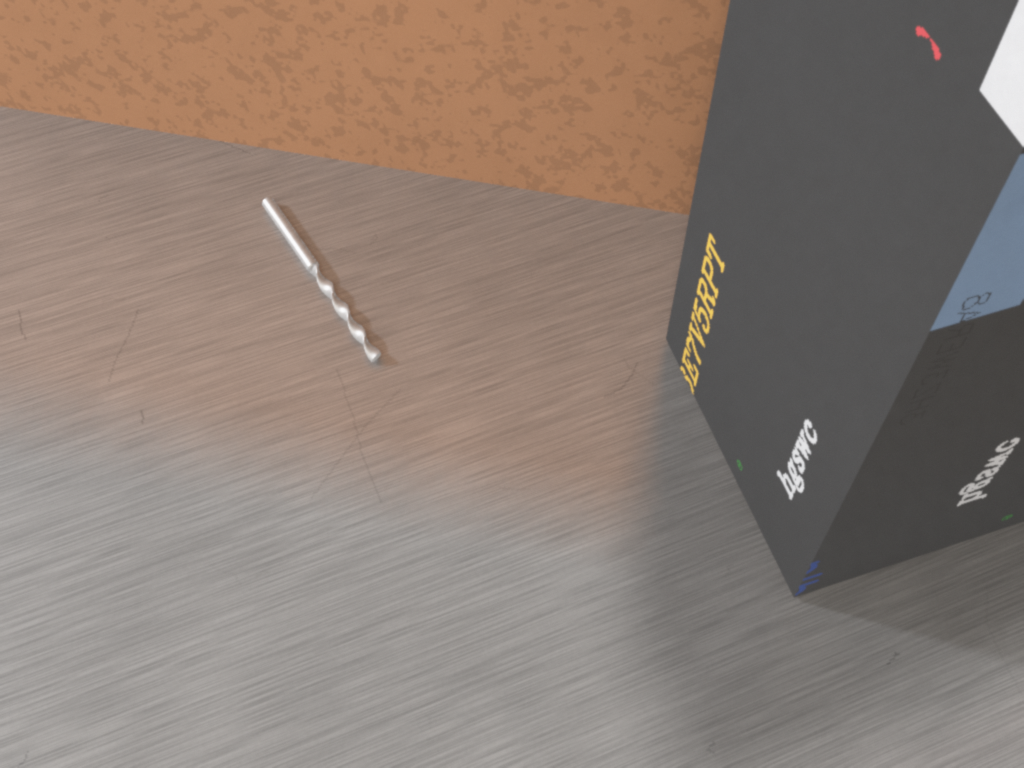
whether the spot at pixel x=371, y=765 is farther from the viewer than the spot at pixel x=6, y=58
No
whether the spot at pixel x=428, y=699 is farther from the viewer than the spot at pixel x=673, y=274
No
Find the distance between the spot at pixel x=145, y=687 and the camera. Use cm.
22.6 centimetres
